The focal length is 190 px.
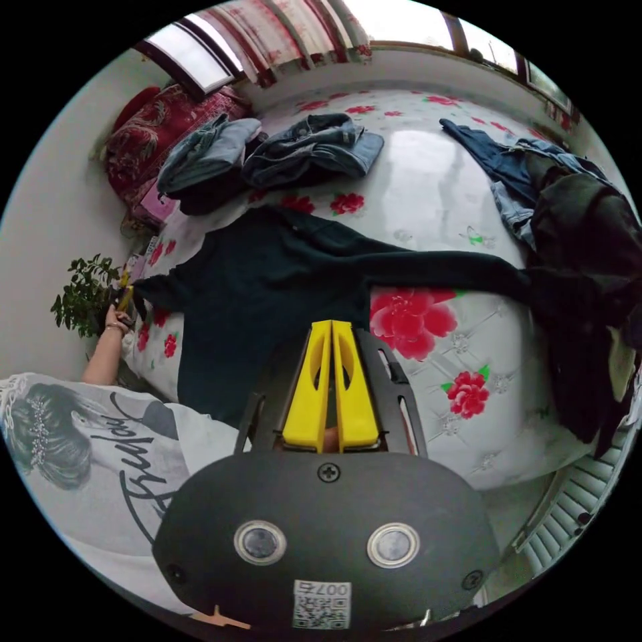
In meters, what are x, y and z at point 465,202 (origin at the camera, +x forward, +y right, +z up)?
(0.384, 0.421, 0.369)

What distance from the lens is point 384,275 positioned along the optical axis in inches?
15.69

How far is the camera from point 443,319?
0.353 meters

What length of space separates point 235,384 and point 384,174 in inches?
31.19

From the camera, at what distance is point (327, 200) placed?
1.681ft

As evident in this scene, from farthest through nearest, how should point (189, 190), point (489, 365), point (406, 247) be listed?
point (189, 190) > point (406, 247) > point (489, 365)

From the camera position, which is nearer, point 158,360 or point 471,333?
point 471,333

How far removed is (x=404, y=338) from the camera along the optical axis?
0.372m

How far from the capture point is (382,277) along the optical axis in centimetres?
40.1

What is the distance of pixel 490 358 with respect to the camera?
0.304 meters

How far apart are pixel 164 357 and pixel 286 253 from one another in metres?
0.641

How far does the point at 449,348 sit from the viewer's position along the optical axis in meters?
0.338

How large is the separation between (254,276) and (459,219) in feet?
1.968

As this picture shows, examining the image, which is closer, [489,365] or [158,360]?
[489,365]

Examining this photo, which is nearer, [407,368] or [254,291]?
[407,368]

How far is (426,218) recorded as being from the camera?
410 millimetres

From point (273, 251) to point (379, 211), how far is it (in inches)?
12.80

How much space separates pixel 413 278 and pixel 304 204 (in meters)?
0.422

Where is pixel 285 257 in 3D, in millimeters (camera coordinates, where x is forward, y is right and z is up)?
(492, -103, 195)

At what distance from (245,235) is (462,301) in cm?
66.3

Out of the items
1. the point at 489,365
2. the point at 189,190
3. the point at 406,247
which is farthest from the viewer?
the point at 189,190

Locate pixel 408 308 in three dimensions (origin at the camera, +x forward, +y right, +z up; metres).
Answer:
(0.382, 0.186, 0.041)

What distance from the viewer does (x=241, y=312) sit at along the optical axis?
1.593 feet
